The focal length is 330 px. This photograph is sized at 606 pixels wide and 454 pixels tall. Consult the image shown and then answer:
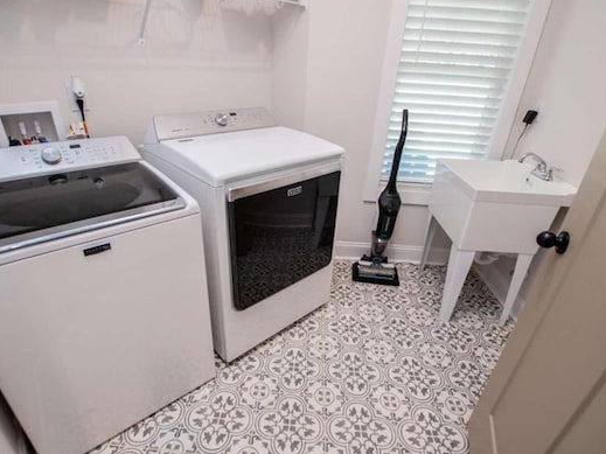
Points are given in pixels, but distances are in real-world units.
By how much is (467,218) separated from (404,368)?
79 centimetres

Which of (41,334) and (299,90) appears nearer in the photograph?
(41,334)

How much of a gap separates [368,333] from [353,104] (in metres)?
1.34

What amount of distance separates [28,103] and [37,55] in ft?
0.65

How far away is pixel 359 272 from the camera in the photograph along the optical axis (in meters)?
2.25

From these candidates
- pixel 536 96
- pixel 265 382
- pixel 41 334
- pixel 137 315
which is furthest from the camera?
pixel 536 96

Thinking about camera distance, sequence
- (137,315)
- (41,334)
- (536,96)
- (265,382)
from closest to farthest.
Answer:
(41,334), (137,315), (265,382), (536,96)

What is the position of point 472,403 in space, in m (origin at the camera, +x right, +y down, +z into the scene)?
(0.76, 0.79, 1.48)

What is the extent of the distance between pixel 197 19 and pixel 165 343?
159 cm

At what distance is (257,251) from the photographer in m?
1.39

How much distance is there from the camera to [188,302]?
1245mm

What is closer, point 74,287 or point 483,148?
point 74,287

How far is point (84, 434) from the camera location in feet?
3.79

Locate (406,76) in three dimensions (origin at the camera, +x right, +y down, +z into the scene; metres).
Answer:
(0.60, -0.88, 1.95)

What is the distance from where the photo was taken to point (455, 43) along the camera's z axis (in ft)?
6.15

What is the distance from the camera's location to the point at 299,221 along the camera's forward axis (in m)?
1.49

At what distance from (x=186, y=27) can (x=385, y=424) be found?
6.87 ft

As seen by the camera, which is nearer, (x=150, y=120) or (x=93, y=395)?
(x=93, y=395)

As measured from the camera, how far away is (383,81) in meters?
1.93

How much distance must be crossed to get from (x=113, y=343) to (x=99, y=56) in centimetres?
126

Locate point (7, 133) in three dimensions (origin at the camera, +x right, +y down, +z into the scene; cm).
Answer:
(-122, -38, 132)

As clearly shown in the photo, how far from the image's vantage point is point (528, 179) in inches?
69.1

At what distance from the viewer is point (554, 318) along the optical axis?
0.89m
